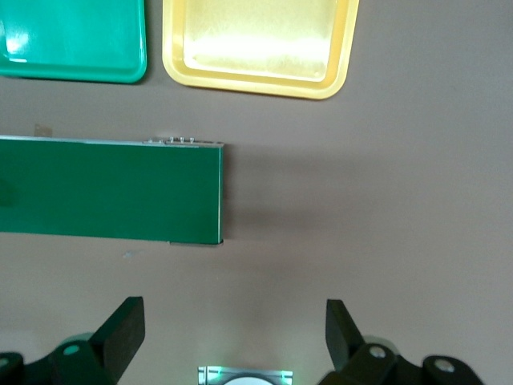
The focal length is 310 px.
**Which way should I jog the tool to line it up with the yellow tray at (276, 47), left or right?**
Right, as far as I can tell.

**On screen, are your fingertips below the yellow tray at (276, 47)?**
Yes.

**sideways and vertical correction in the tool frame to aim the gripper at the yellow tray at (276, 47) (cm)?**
You'd move 4cm to the right and 24cm up.

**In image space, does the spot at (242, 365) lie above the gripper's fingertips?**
No.

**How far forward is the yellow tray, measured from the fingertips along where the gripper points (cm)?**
32cm more.

